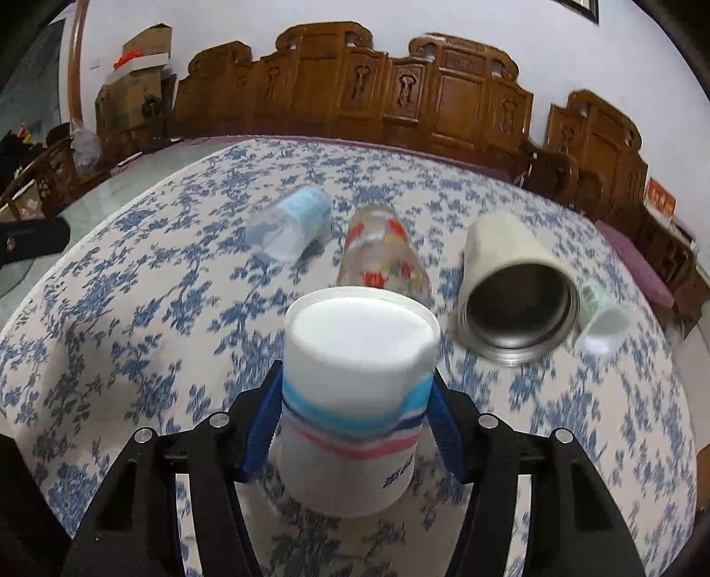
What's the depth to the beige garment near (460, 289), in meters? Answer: I can't see the beige garment here.
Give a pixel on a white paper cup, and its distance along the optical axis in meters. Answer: (355, 391), 0.084 m
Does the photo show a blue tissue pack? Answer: no
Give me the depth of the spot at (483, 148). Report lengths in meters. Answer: In camera coordinates, the spot at (483, 148) has a depth of 1.009 m.
